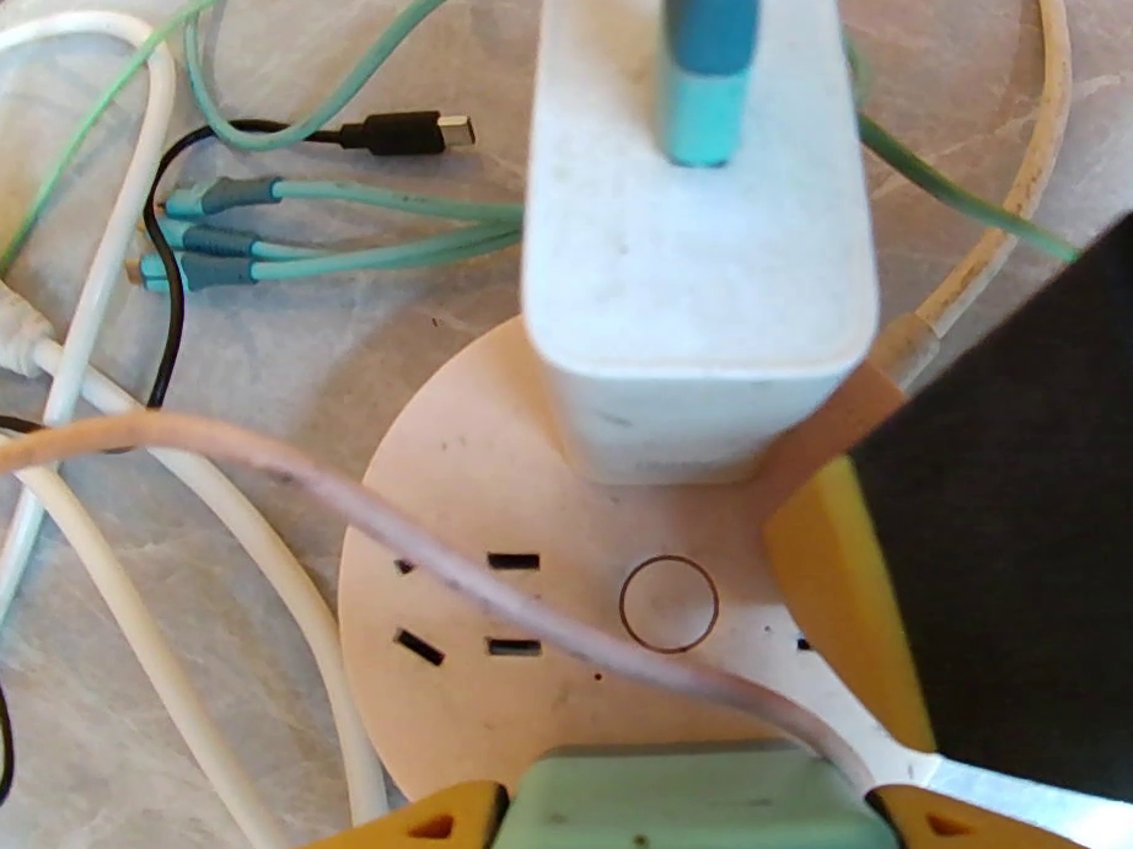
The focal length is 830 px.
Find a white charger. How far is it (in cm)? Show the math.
Location: (698, 307)
Edges: (526, 206), (868, 206)
Apparent span = 868 − 526 = 342 px
Real span ≈ 2.9 cm
Depth = focal length × real span ÷ apparent span = 830 × 2.9 ÷ 342 = 7.0 cm
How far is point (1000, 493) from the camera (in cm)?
6.9
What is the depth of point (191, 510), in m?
0.146
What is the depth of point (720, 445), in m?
0.091
